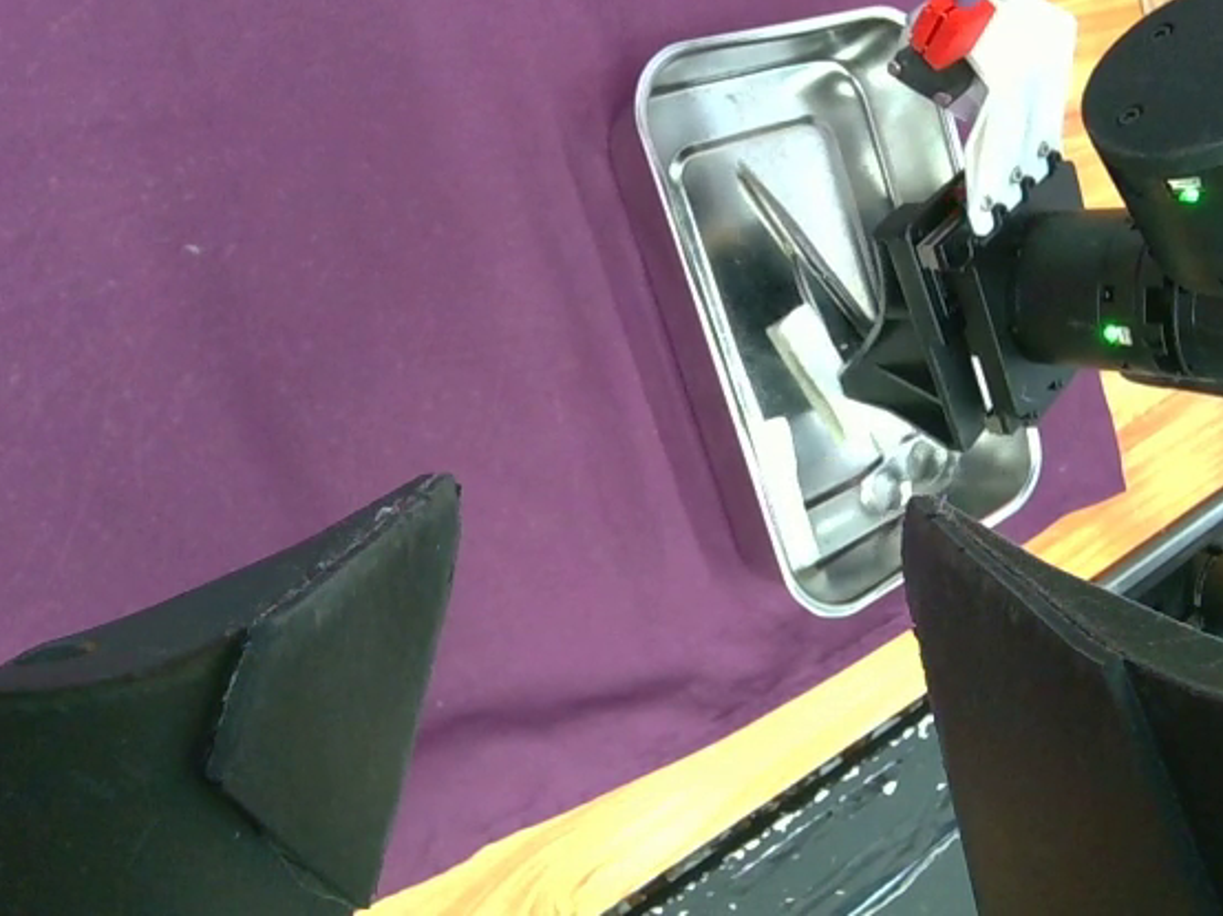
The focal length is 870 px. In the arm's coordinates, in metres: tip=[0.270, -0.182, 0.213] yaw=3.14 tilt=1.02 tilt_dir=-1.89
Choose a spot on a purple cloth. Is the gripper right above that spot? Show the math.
Purple cloth: at (301, 254)
Going straight down, the gripper lands at: (441, 472)
Offset right in the picture ≈ -0.054 m
Offset up in the picture ≈ 0.076 m
Picture right, in the arm's axes = (cos(yaw), sin(yaw)) = (cos(3.14), sin(3.14)) = (-1.000, 0.002)
Picture up, in the arm's axes = (-sin(yaw), cos(yaw)) = (-0.002, -1.000)
Move = offset right · picture right + offset up · picture up = -0.054 · (-1.000, 0.002) + 0.076 · (-0.002, -1.000) = (0.054, -0.076) m
Target = tip + move = (0.270, -0.182) + (0.054, -0.076) = (0.324, -0.258) m
Length of the move = √(0.054² + (-0.076)²) = 0.093 m
Lined up (within 0.02 m)? 0.093 ≥ 0.02, so no
